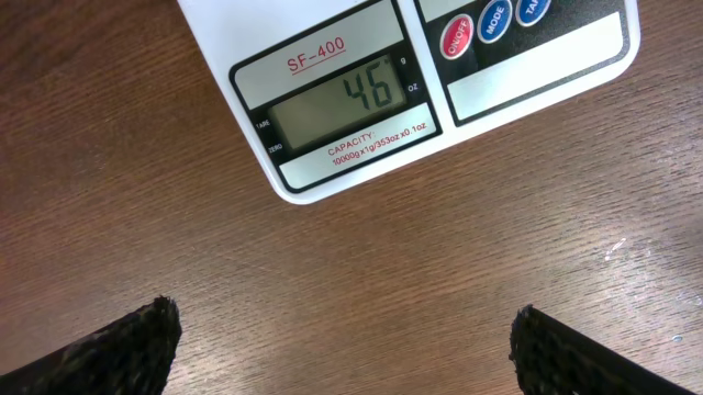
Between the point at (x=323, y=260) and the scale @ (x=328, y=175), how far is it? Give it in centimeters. 4.8cm
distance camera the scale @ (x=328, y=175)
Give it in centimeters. 15.0cm
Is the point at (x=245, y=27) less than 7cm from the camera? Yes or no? No
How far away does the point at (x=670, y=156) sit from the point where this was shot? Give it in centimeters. 15.6cm
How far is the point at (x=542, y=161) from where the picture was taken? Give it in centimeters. 15.9cm
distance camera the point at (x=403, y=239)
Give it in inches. 6.7in
